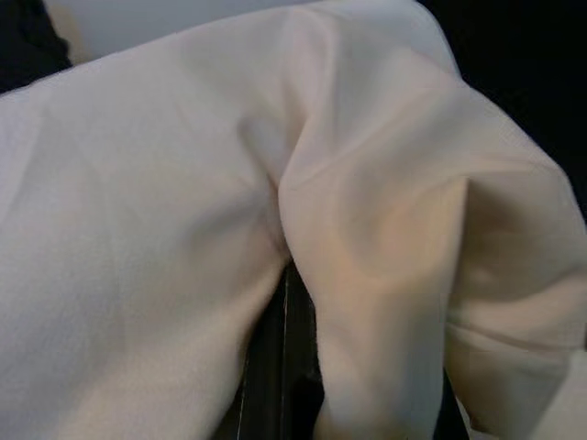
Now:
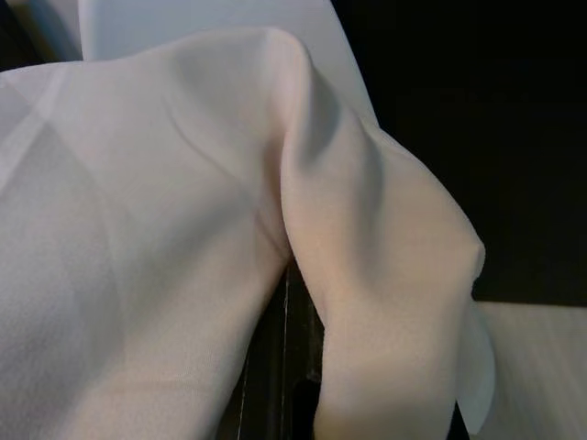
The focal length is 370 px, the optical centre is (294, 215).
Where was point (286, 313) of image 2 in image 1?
on the gripper
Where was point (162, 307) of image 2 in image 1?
moved
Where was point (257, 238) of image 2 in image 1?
moved
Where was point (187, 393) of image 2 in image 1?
moved
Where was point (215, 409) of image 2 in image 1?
moved
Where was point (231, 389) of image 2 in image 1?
moved
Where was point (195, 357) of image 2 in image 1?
moved
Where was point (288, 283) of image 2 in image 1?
on the gripper
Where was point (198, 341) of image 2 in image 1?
moved
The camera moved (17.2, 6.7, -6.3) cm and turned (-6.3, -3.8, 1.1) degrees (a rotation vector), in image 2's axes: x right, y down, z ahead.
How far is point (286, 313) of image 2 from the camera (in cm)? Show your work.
Match in image 1: it moves with the camera, so can't triangulate
Estimated depth ≈ 6.9 cm
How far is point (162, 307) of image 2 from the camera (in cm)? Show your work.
Match in image 1: it moved, so can't triangulate
Estimated depth ≈ 7.1 cm
